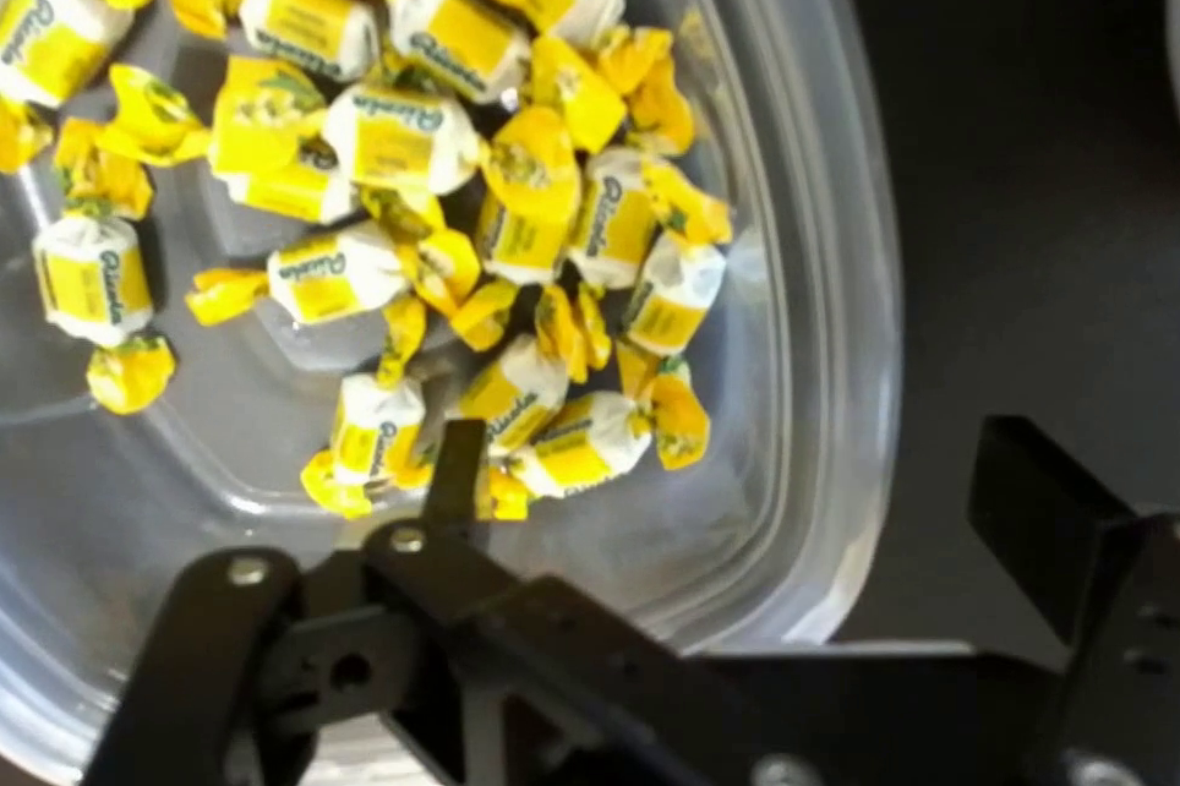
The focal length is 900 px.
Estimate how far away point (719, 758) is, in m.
0.072
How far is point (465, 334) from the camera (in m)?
0.166
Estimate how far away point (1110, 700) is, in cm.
7.8
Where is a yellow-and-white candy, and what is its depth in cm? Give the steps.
Position in the image: (94, 289)
Edges: (79, 215), (107, 347)
Size in the image = sqrt((107 - 79)^2 + (347 - 215)^2) = 135 px
Physical size: about 2.5 cm
Distance = focal length * physical size / size in the image = 900 * 2.5 / 135 = 16.7 cm
